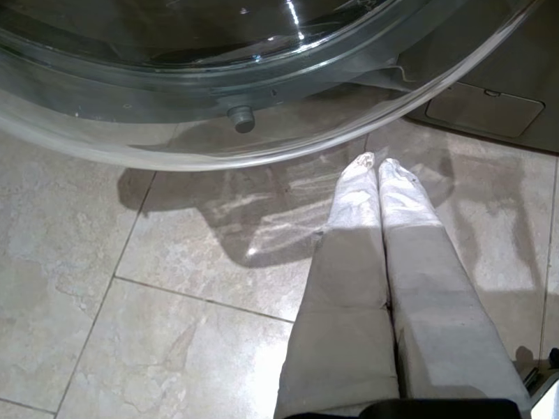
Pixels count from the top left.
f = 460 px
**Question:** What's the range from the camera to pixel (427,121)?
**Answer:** It's roughly 0.762 m from the lens.

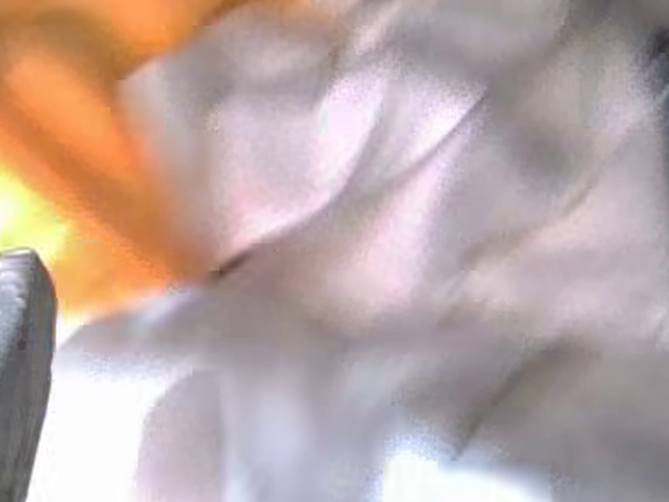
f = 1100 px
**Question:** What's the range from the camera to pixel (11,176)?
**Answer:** It's roughly 0.240 m from the lens.

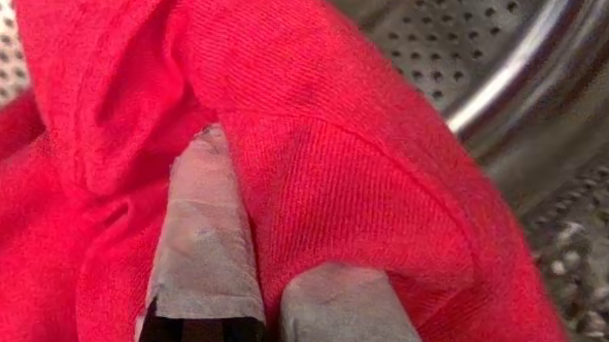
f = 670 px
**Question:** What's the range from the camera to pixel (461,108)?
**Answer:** It's roughly 0.447 m from the lens.

